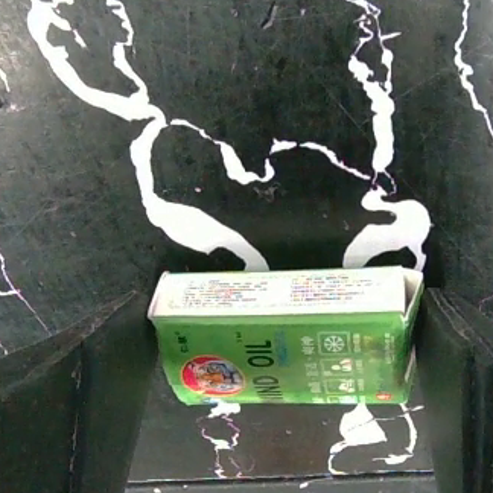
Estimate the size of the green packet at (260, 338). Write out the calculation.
Actual size: about 5.5 cm
Edges: (159, 341), (410, 334)
Apparent size = sqrt((410 - 159)^2 + (341 - 334)^2) = 251 px
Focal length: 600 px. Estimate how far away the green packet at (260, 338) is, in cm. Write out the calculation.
Depth = focal length * actual size / apparent size = 600 * 5.5 / 251 = 13.1 cm
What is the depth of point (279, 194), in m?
0.133
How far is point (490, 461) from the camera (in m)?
0.090
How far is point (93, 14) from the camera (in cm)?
11.0
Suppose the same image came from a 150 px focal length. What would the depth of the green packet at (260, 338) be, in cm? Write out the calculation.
Depth = focal length * actual size / apparent size = 150 * 5.5 / 251 = 3.3 cm
